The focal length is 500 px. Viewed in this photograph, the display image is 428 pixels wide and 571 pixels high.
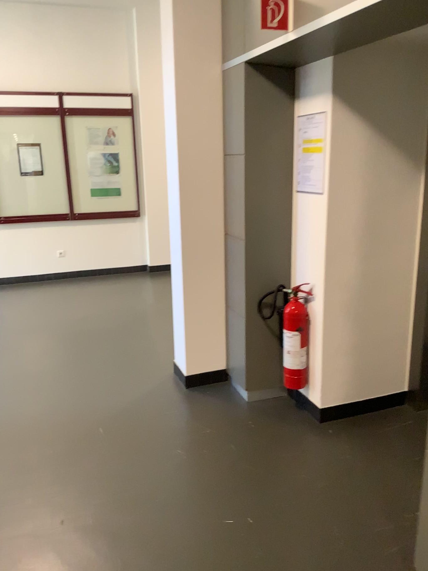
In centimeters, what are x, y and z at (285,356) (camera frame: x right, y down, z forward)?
(44, 43, 305)

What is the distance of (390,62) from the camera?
8.73ft

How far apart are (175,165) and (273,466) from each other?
1.90 metres

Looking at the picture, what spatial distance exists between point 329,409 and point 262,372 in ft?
1.60

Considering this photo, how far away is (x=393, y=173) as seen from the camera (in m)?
2.85

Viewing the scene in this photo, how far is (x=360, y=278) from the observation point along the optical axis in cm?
293

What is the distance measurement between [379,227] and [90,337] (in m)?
2.76

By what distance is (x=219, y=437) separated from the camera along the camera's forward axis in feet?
9.56

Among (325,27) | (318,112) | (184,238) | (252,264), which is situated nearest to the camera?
(325,27)

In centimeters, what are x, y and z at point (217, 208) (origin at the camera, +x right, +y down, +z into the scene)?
(2, -51, 328)

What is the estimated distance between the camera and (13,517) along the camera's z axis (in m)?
2.27

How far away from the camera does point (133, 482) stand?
2510 mm

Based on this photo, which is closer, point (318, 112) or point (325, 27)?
point (325, 27)

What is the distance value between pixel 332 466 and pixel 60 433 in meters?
1.57

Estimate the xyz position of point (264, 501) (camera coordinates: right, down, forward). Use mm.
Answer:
(237, 1018, 2360)

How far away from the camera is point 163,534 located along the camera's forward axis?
2159 mm

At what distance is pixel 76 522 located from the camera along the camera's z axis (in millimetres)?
2237

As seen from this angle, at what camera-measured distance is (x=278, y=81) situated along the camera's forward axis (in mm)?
2834

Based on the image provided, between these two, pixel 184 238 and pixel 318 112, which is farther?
pixel 184 238

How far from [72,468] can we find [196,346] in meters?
1.19

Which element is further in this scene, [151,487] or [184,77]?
[184,77]

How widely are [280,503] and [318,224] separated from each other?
1461mm

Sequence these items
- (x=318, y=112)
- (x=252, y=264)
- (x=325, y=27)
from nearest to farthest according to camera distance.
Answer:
(x=325, y=27) → (x=318, y=112) → (x=252, y=264)
